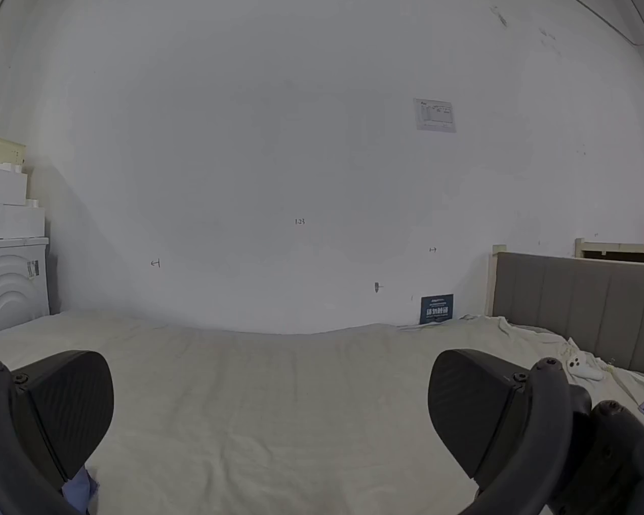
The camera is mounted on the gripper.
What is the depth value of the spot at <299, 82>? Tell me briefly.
Roughly 1129 mm from the viewpoint.
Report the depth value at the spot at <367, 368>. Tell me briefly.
Around 857 mm.
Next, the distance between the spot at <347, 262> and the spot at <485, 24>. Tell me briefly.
Close to 1726 mm.
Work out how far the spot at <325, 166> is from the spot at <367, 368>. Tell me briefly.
Roughly 815 mm.
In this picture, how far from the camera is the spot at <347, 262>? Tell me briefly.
It's 1242 mm away.
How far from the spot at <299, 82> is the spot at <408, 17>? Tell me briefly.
roughly 788 mm
